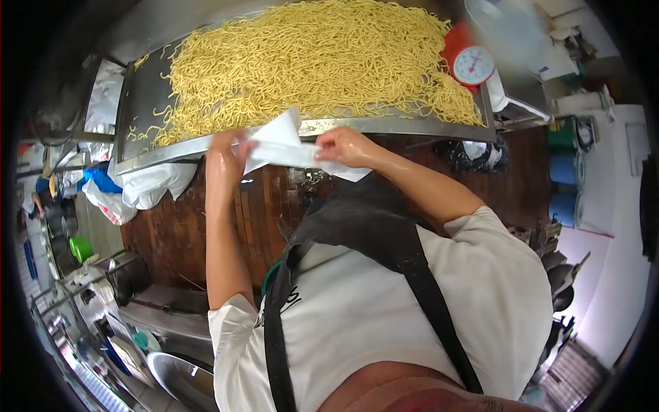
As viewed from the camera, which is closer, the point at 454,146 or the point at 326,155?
the point at 326,155

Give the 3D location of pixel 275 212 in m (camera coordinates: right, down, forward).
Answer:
(-0.419, 0.031, 1.473)

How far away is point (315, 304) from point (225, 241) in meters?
0.21

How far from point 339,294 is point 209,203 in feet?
0.90

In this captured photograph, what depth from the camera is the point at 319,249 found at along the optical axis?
300mm

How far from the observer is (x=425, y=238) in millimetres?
235

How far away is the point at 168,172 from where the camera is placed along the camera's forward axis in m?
1.11

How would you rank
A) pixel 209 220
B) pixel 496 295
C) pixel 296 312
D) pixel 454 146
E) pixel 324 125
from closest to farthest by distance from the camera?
pixel 496 295, pixel 296 312, pixel 209 220, pixel 324 125, pixel 454 146

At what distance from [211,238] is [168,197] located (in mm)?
1620

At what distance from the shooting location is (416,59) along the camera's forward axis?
608 mm

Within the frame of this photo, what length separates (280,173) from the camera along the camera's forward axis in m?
1.51

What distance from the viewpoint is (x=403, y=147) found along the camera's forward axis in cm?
149.7

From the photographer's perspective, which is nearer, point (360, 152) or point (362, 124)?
point (360, 152)

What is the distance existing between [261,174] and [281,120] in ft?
3.99

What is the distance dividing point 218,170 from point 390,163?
0.30 metres

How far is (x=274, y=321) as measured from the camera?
0.718 ft

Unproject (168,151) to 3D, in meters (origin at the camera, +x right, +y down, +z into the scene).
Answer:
(-0.637, -0.219, 0.606)

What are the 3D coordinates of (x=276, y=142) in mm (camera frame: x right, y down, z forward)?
(-106, -122, 368)

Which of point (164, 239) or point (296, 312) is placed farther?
point (164, 239)

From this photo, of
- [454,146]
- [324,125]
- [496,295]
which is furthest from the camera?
[454,146]

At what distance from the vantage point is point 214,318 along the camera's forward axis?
29.6 cm

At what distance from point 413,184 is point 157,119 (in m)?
0.97

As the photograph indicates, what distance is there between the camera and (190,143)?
0.60m
